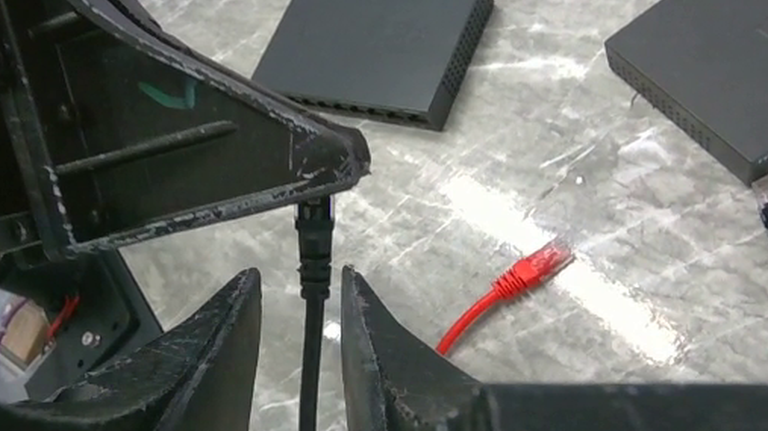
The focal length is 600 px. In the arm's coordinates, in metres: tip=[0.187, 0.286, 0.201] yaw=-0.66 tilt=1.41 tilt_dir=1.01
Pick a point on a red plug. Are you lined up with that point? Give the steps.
Red plug: pixel (555, 256)
Where the gripper would land if lowered vertically: (511, 409)
Offset right in the picture ~ 0.035 m
Offset up in the picture ~ 0.070 m
Picture right, in the arm's axes = (cos(yaw), sin(yaw)) = (cos(-0.66), sin(-0.66)) = (0.790, -0.613)
Picture up, in the arm's axes = (-sin(yaw), cos(yaw)) = (0.613, 0.790)
Move = offset right * picture right + offset up * picture up = 0.035 * (0.790, -0.613) + 0.070 * (0.613, 0.790) = (0.071, 0.034) m
New position = tip + move = (0.187, 0.286) + (0.071, 0.034) = (0.258, 0.320) m
Distance to move = sqrt(0.071**2 + 0.034**2) = 0.079 m
Lined up (within 0.02 m)? 0.079 >= 0.02, so no
